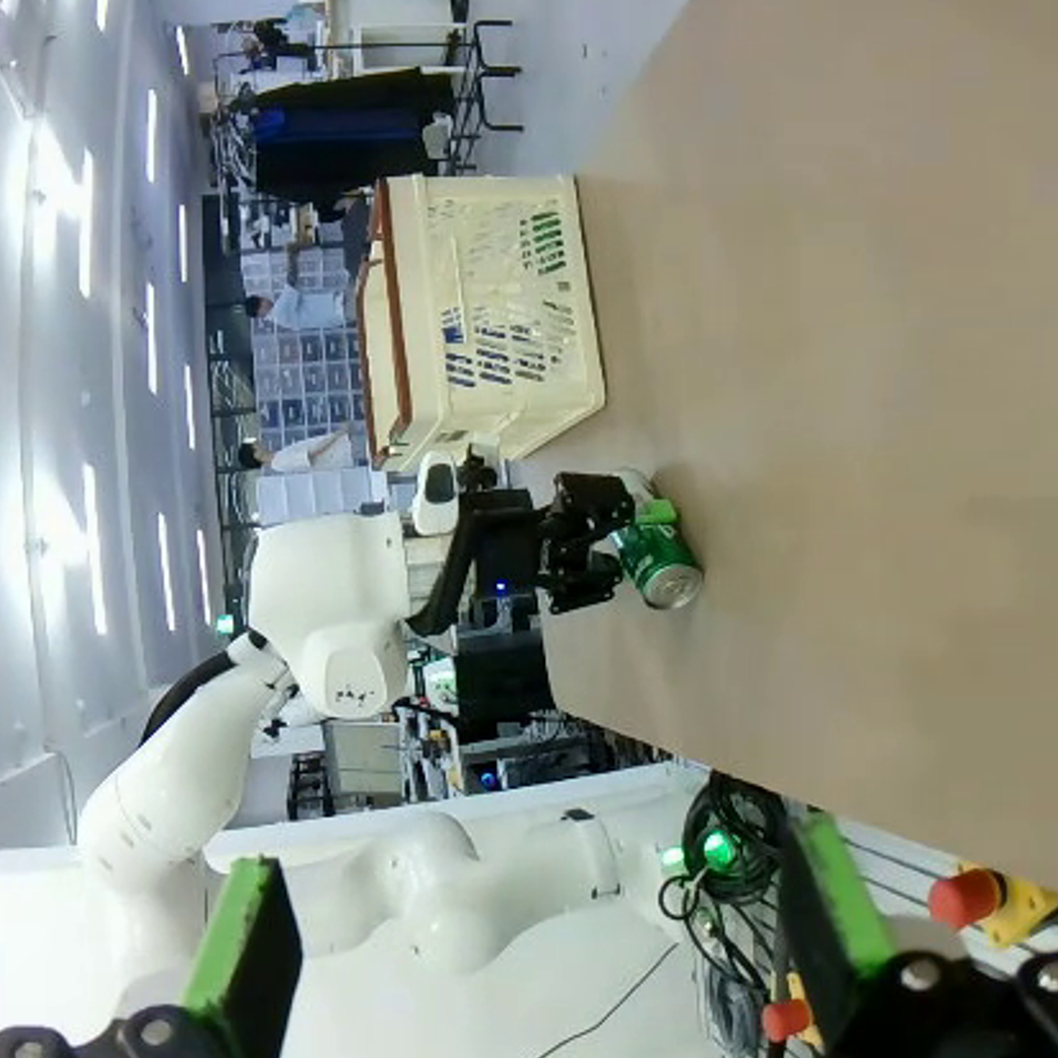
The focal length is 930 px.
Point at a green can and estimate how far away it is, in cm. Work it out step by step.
Pixel: (654, 557)
Opposite edges: (639, 524), (680, 606)
Size in the image = sqrt((680 - 639)^2 + (606 - 524)^2) = 92 px
Real size ≈ 7.6 cm
Depth = focal length * real size / size in the image = 930 * 7.6 / 92 = 76.8 cm
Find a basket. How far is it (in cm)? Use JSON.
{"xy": [472, 290], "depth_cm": 88.0}
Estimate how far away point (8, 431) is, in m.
3.391
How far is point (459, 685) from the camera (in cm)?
288.9
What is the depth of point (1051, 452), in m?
0.363
